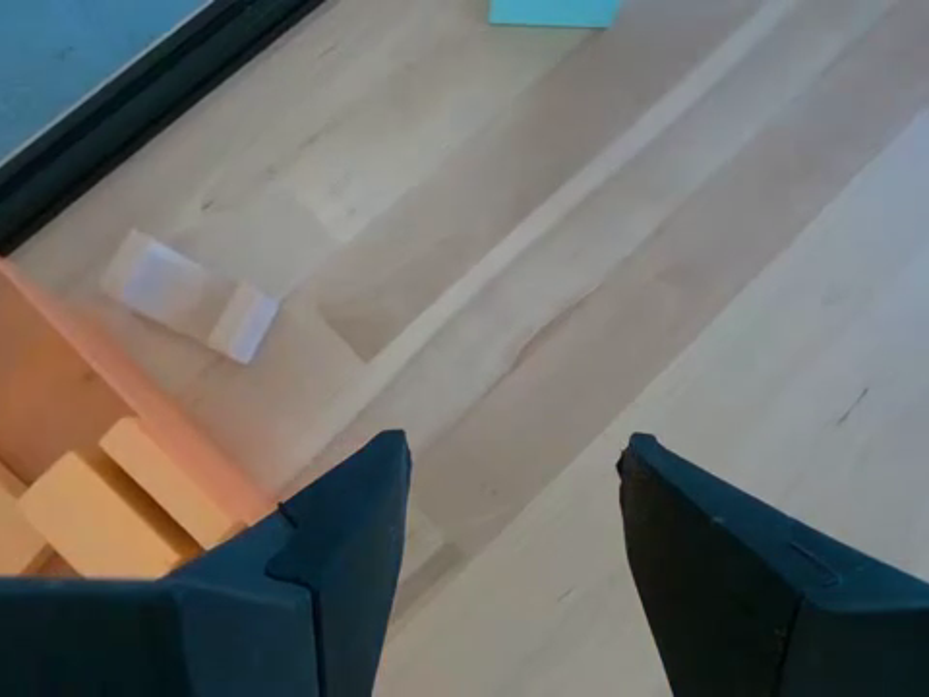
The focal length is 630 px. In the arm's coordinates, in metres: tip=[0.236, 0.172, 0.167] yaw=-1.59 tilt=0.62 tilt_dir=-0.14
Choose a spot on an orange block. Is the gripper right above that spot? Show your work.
Orange block: at (128, 444)
Where the gripper would land: (447, 504)
Offset right in the picture ≈ -0.123 m
Offset up in the picture ≈ 0.021 m
Picture right, in the arm's axes = (cos(yaw), sin(yaw)) = (cos(-1.59), sin(-1.59)) = (-0.019, -1.000)
Picture up, in the arm's axes = (-sin(yaw), cos(yaw)) = (1.000, -0.019)
Move = offset right × picture right + offset up × picture up = -0.123 × (-0.019, -1.000) + 0.021 × (1.000, -0.019) = (0.023, 0.123) m
Goal = tip + move = (0.236, 0.172) + (0.023, 0.123) = (0.259, 0.295) m
Distance to move = √(0.023² + 0.123²) = 0.125 m
Lined up (within 0.02 m)? 0.125 ≥ 0.02, so no
